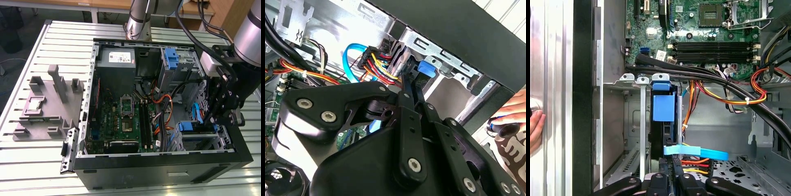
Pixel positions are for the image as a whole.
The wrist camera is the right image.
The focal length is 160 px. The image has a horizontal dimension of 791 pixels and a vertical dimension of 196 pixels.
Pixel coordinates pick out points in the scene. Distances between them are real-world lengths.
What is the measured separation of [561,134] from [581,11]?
0.276 metres

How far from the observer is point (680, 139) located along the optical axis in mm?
173

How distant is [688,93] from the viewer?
304mm

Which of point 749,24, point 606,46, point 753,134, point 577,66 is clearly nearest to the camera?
point 577,66

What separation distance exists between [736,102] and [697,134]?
12.4cm

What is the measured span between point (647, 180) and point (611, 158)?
0.144 meters

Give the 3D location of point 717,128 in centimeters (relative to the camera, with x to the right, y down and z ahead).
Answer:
(11.2, 5.6, 31.4)

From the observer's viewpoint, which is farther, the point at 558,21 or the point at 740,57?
the point at 558,21

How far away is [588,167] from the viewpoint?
0.150 meters

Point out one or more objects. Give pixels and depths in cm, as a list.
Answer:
- disk (664,107): 16.1 cm

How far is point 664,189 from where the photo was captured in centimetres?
9.4

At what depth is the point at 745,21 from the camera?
0.924 feet

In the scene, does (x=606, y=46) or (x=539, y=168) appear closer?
(x=606, y=46)

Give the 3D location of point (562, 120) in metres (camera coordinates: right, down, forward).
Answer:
(-0.204, 0.043, 0.333)

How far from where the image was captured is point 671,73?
0.231 meters

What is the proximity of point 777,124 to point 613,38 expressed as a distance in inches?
10.02

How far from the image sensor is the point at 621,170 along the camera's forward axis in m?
0.217

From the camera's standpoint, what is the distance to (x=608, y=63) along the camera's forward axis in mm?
228
